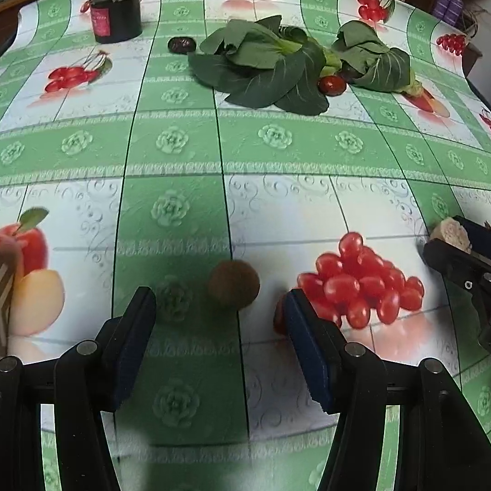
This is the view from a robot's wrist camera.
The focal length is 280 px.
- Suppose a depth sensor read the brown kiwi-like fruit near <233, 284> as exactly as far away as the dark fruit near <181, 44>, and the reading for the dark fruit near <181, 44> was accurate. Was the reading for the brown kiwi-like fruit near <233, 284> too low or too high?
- Too high
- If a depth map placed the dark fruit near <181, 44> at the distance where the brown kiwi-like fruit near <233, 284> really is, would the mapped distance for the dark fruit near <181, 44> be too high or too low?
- Too low
